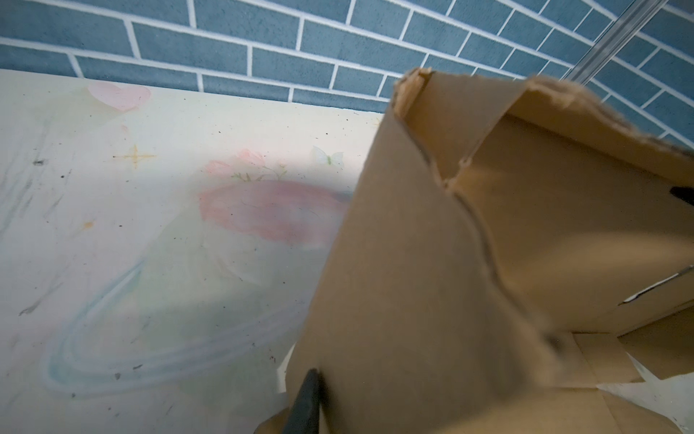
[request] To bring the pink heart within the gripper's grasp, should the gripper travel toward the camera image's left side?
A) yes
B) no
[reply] A)
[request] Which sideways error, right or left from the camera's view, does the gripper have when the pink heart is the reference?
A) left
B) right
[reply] B)
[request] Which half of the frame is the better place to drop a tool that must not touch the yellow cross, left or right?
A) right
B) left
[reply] A)
